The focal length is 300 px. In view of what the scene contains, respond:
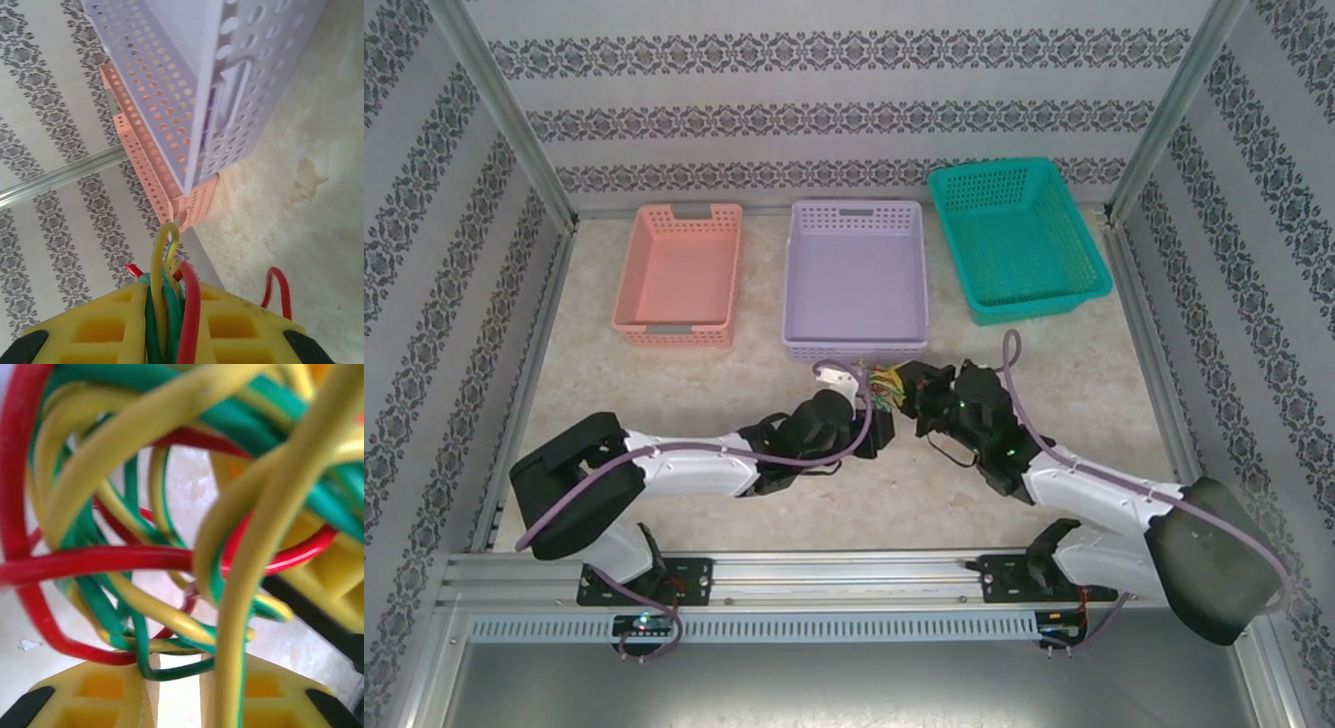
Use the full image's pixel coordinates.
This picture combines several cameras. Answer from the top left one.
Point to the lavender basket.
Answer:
(226, 91)

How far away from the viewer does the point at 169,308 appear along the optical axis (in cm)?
7.8

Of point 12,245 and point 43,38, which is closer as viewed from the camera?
point 43,38

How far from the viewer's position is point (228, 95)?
18.3 centimetres

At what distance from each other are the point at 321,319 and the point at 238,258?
0.193m

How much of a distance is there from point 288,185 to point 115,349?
0.245 metres

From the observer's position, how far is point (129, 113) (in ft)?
1.505

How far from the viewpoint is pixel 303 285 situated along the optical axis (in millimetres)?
325

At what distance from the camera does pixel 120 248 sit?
795 millimetres

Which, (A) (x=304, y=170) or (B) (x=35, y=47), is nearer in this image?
(A) (x=304, y=170)

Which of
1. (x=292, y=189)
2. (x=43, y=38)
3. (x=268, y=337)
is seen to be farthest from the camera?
(x=43, y=38)

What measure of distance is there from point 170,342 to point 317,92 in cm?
18.3

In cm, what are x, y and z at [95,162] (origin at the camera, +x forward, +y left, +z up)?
(88.4, 25.9, 5.8)

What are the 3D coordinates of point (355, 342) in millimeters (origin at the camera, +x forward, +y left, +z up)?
(275, -157, -145)

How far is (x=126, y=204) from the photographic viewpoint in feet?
2.790

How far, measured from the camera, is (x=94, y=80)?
25.83 inches

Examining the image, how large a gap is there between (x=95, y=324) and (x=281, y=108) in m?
0.216

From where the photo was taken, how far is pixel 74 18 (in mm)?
520
